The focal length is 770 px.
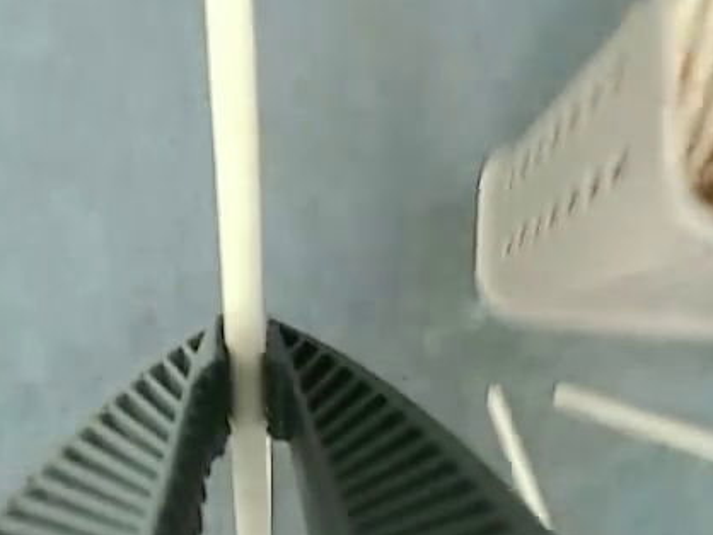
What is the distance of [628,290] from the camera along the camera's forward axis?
268 millimetres

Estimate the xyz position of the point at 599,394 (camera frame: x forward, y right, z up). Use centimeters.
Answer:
(33.4, 10.0, -5.2)

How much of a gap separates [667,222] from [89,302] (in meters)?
0.225

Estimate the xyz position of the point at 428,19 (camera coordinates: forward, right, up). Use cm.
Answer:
(35.4, 3.4, 11.5)

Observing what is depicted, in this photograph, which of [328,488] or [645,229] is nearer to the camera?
[328,488]

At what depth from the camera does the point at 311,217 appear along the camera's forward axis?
0.332m

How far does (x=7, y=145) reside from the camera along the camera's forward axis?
32.2cm

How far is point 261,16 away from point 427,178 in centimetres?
10.6

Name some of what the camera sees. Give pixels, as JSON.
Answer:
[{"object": "single wooden chopstick", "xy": [227, 63]}]

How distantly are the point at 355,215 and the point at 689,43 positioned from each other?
0.172 meters

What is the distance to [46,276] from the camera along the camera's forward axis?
0.315 m

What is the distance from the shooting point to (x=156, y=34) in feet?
1.108

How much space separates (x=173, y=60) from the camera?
0.337m

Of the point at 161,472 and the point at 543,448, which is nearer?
the point at 161,472

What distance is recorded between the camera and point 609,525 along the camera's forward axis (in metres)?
0.326

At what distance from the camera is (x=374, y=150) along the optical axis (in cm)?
34.1

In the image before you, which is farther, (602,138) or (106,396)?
(106,396)
